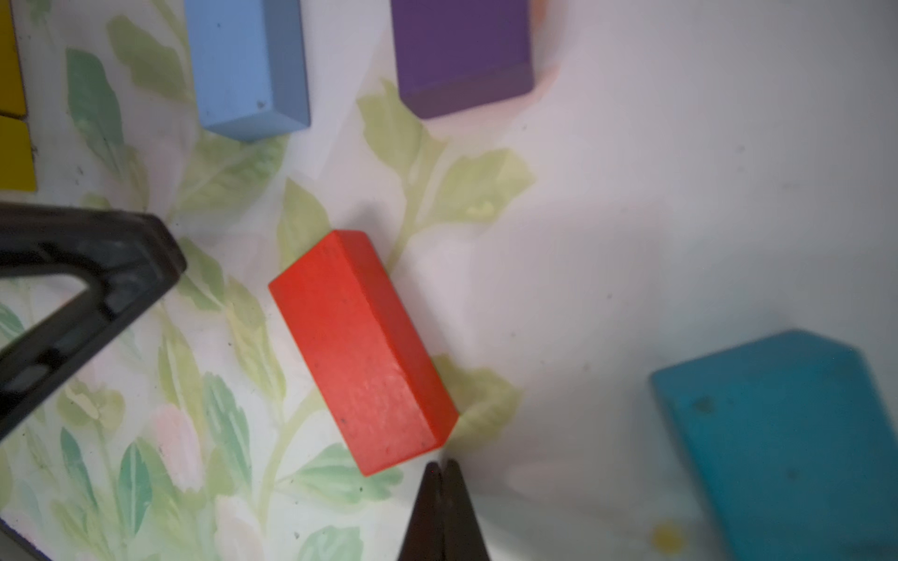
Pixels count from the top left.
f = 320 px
Q1. I'd like the distance from the camera to the purple block @ (463, 41).
A1. 7 centimetres

Q2. Give your best guess for how wide the red block @ (375, 377) is.
A2. 3 centimetres

Q3. Compute the norm of the vector from the blue block @ (248, 55) to the purple block @ (463, 41).
A3. 6 centimetres

